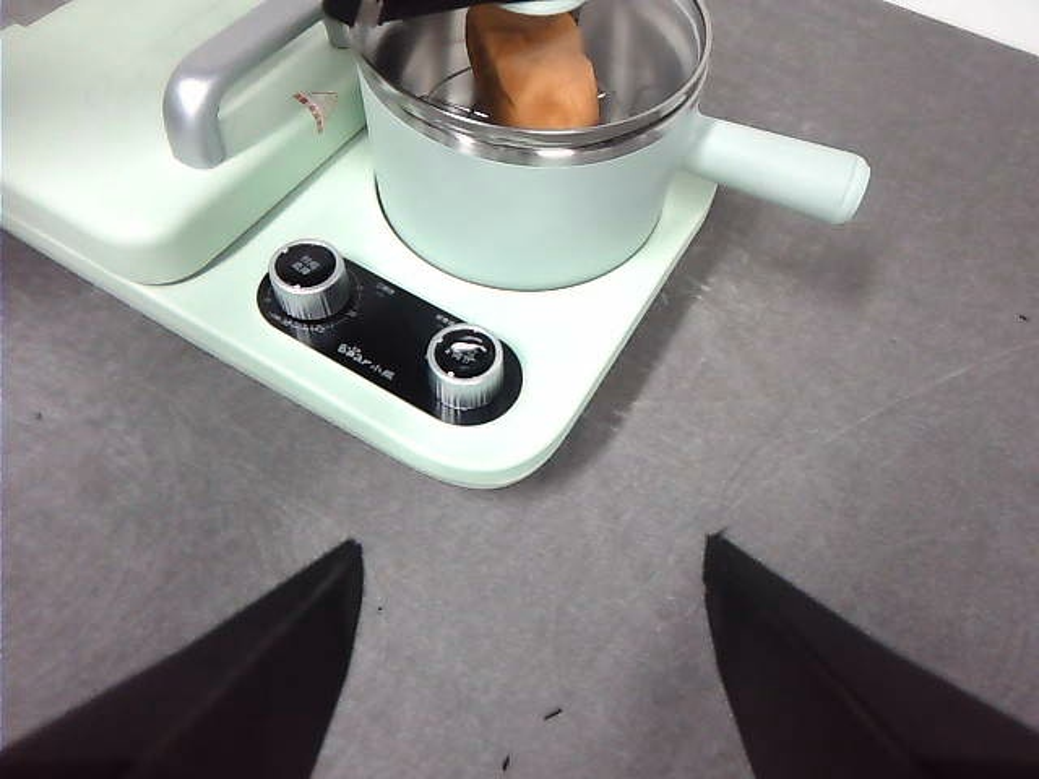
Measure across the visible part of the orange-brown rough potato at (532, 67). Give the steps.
Physical span ≈ 5.6 cm
Edges: (473, 67), (591, 67)
Apparent span = 591 - 473 = 118 px
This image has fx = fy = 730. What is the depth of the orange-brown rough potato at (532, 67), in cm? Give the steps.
Depth = focal length · physical span / apparent span = 730 · 5.6 / 118 = 34.6 cm
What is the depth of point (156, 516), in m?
0.341
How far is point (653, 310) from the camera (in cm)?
42.8
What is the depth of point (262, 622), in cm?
9.2
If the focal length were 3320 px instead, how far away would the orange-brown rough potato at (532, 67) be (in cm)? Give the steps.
Depth = focal length · physical span / apparent span = 3320 · 5.6 / 118 = 157.6 cm
